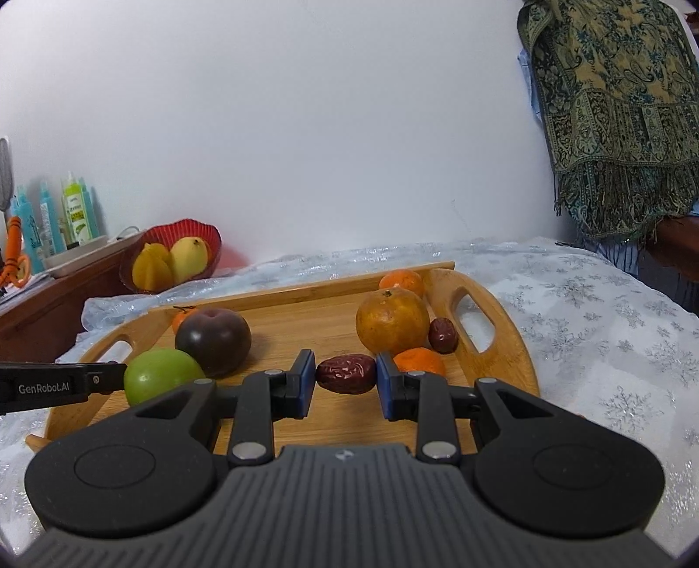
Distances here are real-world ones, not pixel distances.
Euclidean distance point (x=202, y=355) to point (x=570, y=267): 429 mm
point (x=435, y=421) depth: 69 mm
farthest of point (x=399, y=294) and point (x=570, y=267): point (x=570, y=267)
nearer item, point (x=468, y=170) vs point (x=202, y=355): point (x=202, y=355)
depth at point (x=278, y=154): 622 mm
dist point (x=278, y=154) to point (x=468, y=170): 387 mm
